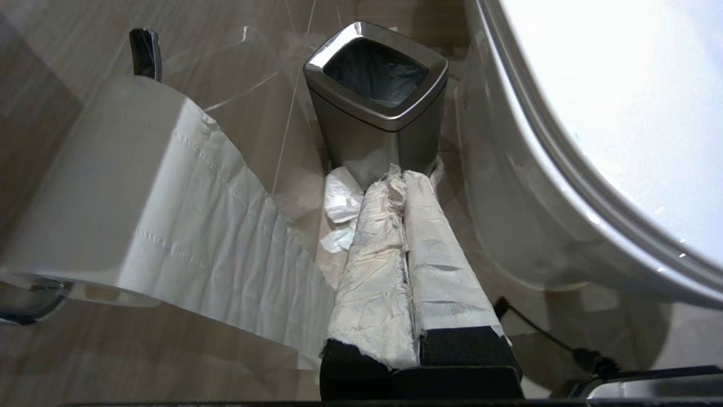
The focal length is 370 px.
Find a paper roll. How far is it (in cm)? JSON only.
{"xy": [154, 224], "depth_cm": 17.0}
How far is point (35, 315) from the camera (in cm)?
13.9
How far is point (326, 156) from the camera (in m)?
0.846
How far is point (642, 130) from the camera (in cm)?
33.6
